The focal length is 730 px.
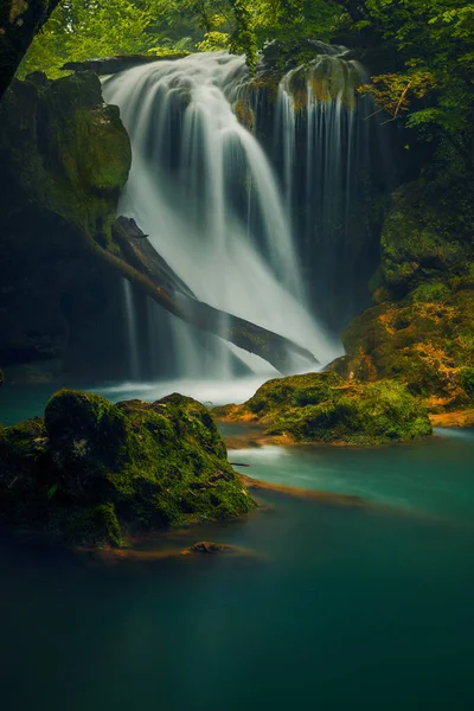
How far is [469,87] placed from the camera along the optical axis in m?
19.2

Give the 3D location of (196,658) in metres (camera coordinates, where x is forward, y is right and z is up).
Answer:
(4.50, -0.25, -1.88)

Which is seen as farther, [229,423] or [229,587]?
[229,423]

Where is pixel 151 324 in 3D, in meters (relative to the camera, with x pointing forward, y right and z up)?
(20.55, -2.43, 0.89)

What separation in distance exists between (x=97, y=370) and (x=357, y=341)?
8.12 metres

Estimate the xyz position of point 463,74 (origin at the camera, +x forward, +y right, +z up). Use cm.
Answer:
(1892, 592, 735)

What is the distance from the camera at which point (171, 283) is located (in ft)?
58.8

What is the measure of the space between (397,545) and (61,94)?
14.6 m

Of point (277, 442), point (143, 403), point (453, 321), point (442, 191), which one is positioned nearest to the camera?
point (143, 403)

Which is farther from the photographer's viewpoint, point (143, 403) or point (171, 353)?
point (171, 353)

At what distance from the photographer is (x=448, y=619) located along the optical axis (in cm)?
500

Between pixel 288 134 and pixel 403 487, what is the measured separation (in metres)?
14.0

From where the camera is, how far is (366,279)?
2175 cm

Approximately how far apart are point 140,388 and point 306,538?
1214 centimetres

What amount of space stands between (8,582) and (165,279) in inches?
517

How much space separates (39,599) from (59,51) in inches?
1226

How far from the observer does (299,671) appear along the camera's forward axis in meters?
4.33

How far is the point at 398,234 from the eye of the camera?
18.1 m

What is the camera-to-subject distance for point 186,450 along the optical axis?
7031mm

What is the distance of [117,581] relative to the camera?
5359 millimetres

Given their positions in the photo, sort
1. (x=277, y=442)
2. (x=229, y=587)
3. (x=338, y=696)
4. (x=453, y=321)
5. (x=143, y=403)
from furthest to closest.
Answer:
(x=453, y=321)
(x=277, y=442)
(x=143, y=403)
(x=229, y=587)
(x=338, y=696)

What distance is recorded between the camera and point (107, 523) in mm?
5914

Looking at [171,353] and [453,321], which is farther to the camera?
[171,353]
